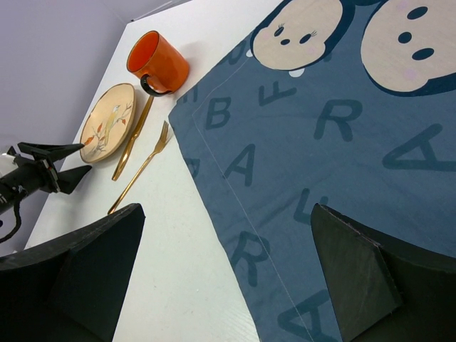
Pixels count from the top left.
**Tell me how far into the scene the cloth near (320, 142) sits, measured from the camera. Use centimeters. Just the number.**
32.8

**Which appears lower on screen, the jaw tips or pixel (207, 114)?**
the jaw tips

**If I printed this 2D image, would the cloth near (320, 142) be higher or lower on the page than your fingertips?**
higher

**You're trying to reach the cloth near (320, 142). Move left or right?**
right

